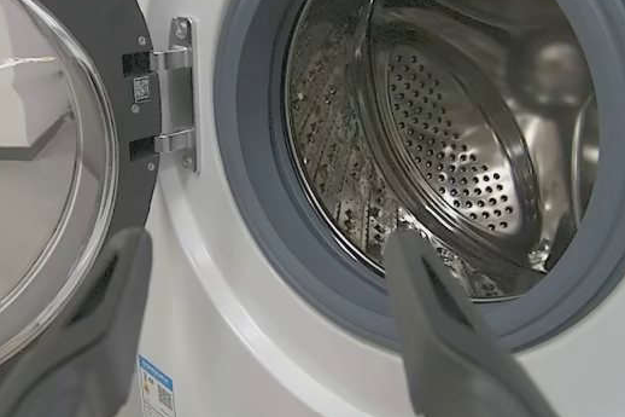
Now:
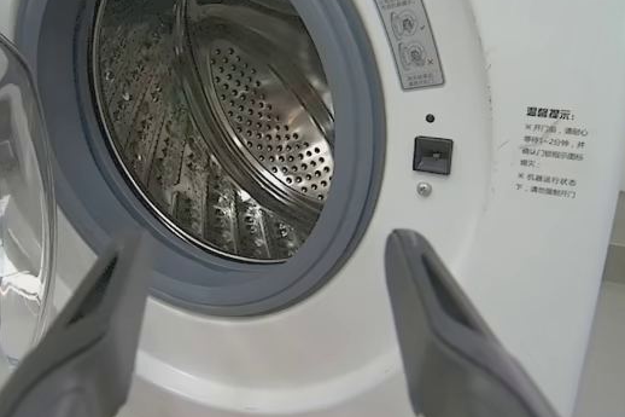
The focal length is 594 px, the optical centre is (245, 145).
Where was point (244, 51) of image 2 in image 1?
[429, 60]
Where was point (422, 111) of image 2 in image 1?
out of view
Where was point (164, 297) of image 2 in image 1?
[331, 316]
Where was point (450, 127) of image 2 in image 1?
out of view
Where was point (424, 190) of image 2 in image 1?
out of view
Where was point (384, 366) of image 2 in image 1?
out of view
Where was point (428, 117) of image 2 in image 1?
out of view
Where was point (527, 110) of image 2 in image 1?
out of view
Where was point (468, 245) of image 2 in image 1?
out of view
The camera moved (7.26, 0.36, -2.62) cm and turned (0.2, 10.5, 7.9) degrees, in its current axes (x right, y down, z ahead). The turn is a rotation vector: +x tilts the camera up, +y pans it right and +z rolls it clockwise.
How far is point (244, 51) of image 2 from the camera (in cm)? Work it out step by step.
Same point in image 1: (429, 60)
Lens distortion: small
Corrected for the turn = (429, 60) rotated by (-0.2, -10.5, -7.9) degrees = (303, 49)
Shift in x = 303 − 244 = 59 px
Pixels from centre = 303 − 245 = 58 px
Depth = (focal length × move right − pixels from centre × move ahead) ÷ shift = (594 × 7.26 − 58 × (-2.62)) ÷ 59 = (4312.44 − (-151.96)) ÷ 59 = 4464.4 ÷ 59 = 75.7 cm
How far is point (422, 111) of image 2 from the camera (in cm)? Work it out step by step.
Same point in image 1: out of view, so can't triangulate
Depth by eye ≈ 34.2 cm
